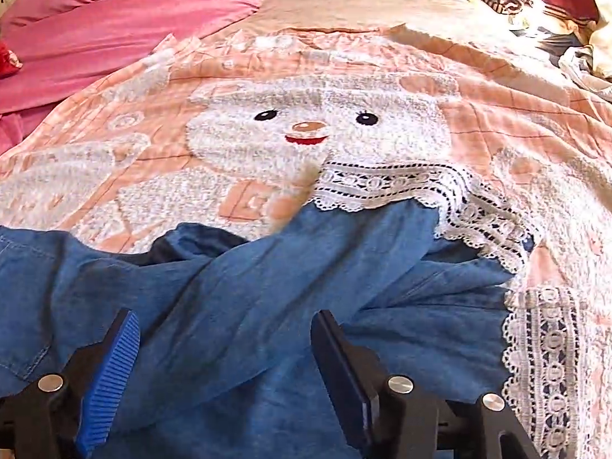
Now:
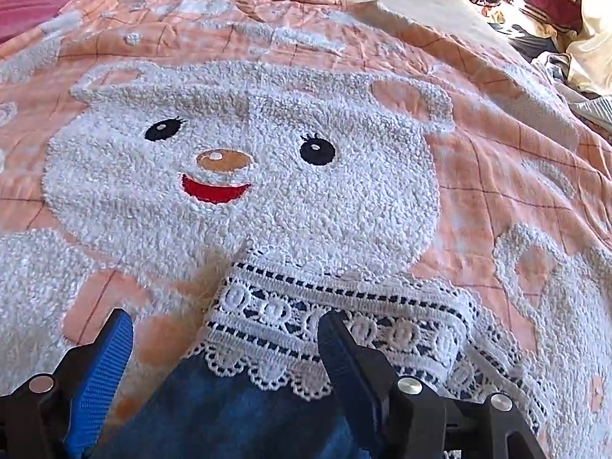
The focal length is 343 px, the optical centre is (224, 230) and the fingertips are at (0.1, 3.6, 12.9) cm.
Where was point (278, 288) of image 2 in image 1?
[350, 170]
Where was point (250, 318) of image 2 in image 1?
[337, 184]
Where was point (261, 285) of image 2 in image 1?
[341, 170]
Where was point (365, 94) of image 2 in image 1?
[396, 86]
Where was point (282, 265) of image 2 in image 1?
[351, 160]
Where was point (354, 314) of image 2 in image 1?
[394, 177]
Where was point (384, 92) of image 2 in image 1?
[409, 83]
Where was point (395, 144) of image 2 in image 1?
[417, 111]
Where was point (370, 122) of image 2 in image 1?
[400, 100]
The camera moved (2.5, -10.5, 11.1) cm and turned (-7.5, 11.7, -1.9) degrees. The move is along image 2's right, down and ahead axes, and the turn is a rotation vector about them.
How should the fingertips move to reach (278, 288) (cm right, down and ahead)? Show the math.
Same point in image 1: (350, 170)
Lens distortion: small
Without the rotation = (350, 170) rotated by (7.5, -11.7, 1.9) degrees = (280, 130)
Parallax in y = 130 - 288 = -158 px
Pixels from centre = 130 - 230 = -100 px
Depth = (focal length * move down - pixels from centre * move ahead) / parallax = (343 * (-10.5) - (-100) * 11.1) / (-158) = (-3601.5 - (-1110)) / (-158) = -2491.5 / (-158) = 15.8 cm
Right of the camera = (x - centre x) * depth / focal length = (278 - 224) * 15.8 / 343 = 2.5 cm
Down from the camera = (y - centre y) * depth / focal length = (288 - 230) * 15.8 / 343 = 2.7 cm
From the fingertips = (right, down, depth) - fingertips = (2.5, 2.7, 15.8) - (0.1, 3.6, 12.9) = (2.4, -0.9, 2.9) cm
Between the fingers? no
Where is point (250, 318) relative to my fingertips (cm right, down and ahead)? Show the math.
Same point in image 1: (337, 184)
Lens distortion: small
Without the rotation = (337, 184) rotated by (7.5, -11.7, 1.9) degrees = (267, 143)
Parallax in y = 143 - 318 = -175 px
Pixels from centre = 143 - 230 = -87 px
Depth = (focal length * move down - pixels from centre * move ahead) / parallax = (343 * (-10.5) - (-87) * 11.1) / (-175) = (-3601.5 - (-965.7)) / (-175) = -2635.8 / (-175) = 15.1 cm
Right of the camera ≈ 1.1 cm
Down from the camera ≈ 4.0 cm
From the fingertips = (right, down, depth) - fingertips = (1.1, 4.0, 15.1) - (0.1, 3.6, 12.9) = (1.0, 0.4, 2.2) cm
Between the fingers? no
